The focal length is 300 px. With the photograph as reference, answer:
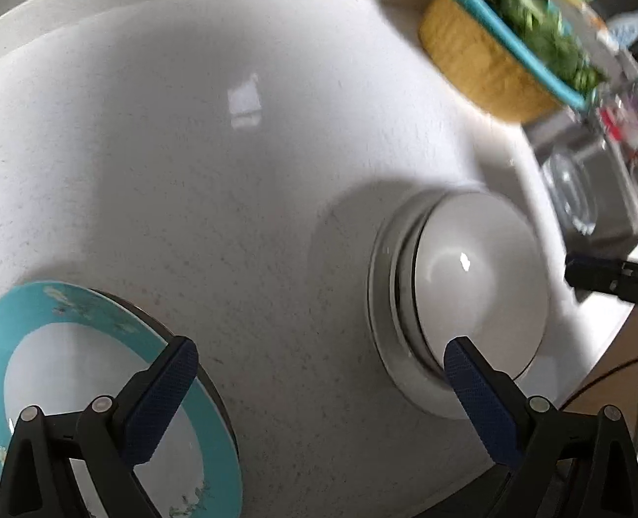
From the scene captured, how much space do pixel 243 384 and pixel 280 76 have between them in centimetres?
26.9

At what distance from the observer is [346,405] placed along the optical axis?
0.203 meters

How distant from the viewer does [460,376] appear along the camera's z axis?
0.298 feet

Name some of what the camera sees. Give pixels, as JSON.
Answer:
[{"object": "white plate", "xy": [384, 332]}]

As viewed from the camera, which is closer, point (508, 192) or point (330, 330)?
point (330, 330)

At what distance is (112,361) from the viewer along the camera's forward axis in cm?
16.1

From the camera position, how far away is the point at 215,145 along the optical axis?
216 millimetres

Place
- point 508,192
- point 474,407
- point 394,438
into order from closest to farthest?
1. point 474,407
2. point 394,438
3. point 508,192

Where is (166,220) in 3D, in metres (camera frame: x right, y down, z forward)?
(-0.110, -0.027, 0.194)

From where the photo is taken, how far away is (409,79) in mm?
297

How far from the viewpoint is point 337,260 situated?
0.730 ft

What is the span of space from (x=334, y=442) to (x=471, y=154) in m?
0.322

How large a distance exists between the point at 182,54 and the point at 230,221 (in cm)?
19.2

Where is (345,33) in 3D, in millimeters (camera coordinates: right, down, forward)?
(33, -276, 288)

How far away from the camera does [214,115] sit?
0.724 feet

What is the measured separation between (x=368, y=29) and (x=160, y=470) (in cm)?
51.3

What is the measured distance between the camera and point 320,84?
10.15 inches

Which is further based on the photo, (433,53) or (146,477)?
(433,53)
